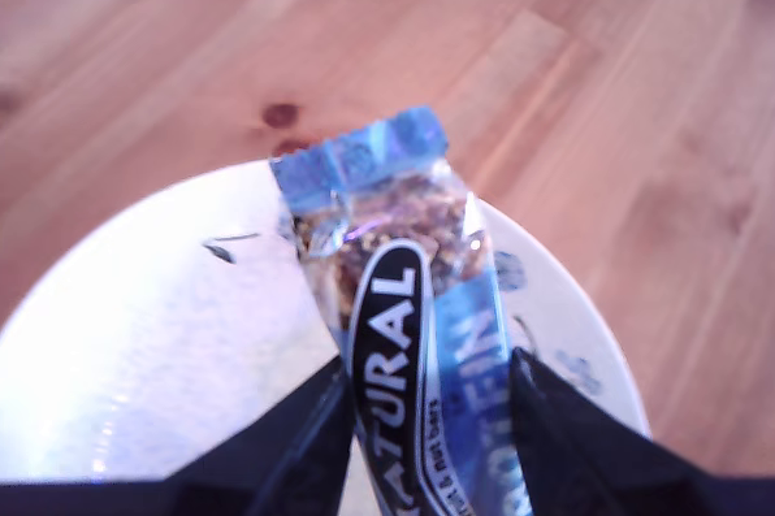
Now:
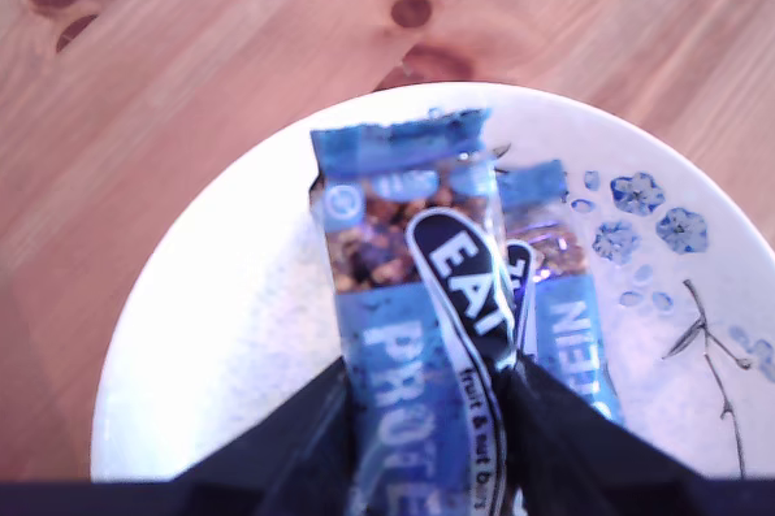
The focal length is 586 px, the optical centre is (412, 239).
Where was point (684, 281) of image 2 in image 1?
[514, 316]
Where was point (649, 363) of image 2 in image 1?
hidden
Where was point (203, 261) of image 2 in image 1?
[66, 319]
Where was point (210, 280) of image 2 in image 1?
[72, 337]
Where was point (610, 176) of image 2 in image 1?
hidden
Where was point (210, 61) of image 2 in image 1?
[97, 160]
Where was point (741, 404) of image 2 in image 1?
hidden
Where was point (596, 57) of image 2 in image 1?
hidden
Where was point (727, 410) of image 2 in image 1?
hidden
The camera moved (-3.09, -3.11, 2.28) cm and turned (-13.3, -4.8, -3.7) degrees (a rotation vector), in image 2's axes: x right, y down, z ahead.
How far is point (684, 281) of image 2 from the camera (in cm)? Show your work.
Match in image 1: (514, 316)
Lens distortion: small
Without the rotation = (514, 316) rotated by (13.3, 4.8, 3.7) degrees = (564, 188)
Disparity in x = 564 - 684 = -120 px
Pixels from centre = 564 - 412 = 152 px
Depth = (focal length * move right - pixels from centre * move ahead) / disparity = (586 * (-3.09) - 152 * 2.28) / (-120) = (-1810.74 - 346.56) / (-120) = -2157.3 / (-120) = 18.0 cm
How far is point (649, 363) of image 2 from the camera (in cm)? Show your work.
Match in image 1: hidden, so can't triangulate
Depth ≈ 18.6 cm
